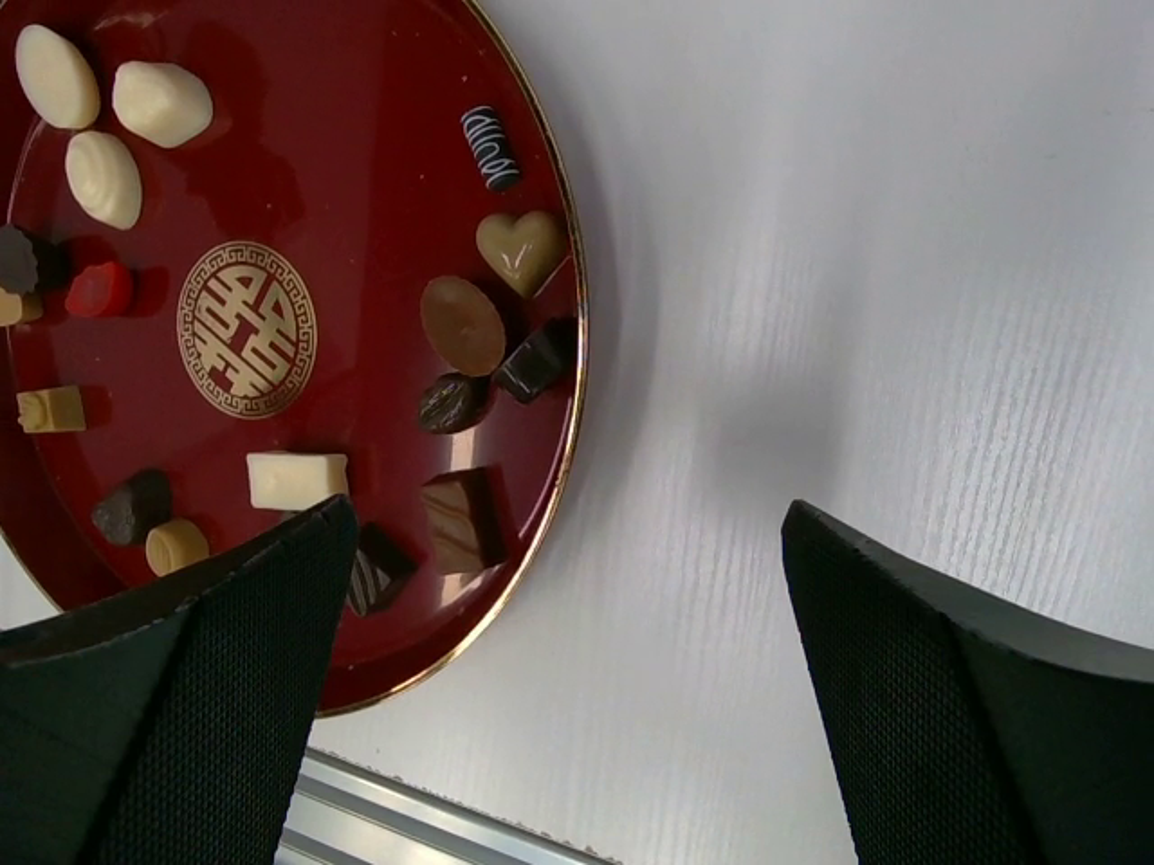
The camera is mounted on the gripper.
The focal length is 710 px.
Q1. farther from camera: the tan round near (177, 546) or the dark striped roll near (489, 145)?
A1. the tan round

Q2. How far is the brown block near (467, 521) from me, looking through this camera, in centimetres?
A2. 24.1 cm

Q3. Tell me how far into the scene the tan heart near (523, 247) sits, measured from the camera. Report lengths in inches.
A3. 8.9 in

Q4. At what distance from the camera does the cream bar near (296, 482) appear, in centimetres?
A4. 26.0 cm

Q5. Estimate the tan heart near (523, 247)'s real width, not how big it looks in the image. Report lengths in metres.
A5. 0.027 m

